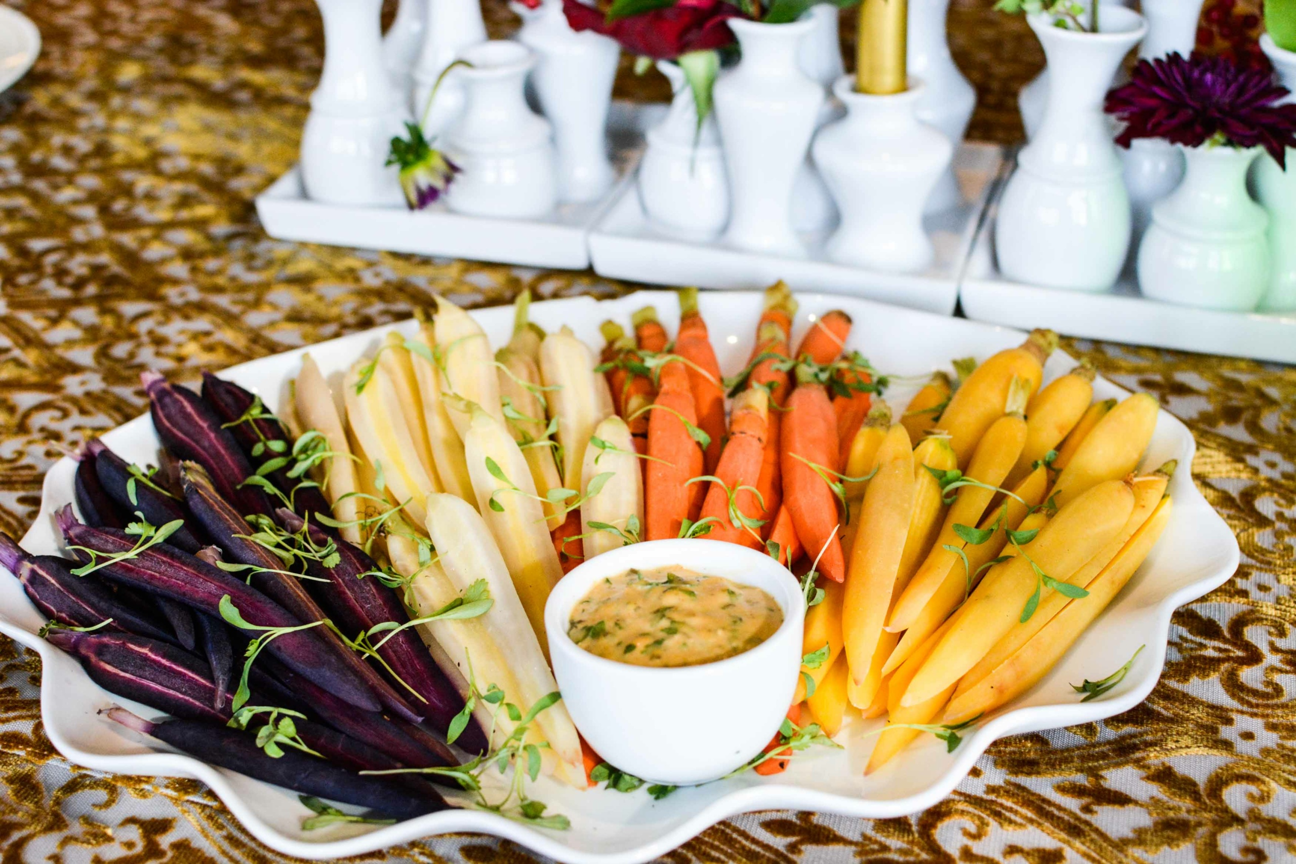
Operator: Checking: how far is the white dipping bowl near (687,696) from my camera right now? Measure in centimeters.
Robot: 51.6 centimeters.
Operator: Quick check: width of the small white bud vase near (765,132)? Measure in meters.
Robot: 0.041 meters.
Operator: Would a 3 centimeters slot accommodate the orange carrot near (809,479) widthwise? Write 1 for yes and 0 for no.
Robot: 1
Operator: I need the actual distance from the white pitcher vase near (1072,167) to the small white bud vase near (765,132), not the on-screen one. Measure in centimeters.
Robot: 13.5 centimeters.
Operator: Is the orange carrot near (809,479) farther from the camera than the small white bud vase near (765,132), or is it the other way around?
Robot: The small white bud vase.
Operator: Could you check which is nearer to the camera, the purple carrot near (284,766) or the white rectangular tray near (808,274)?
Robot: The purple carrot.
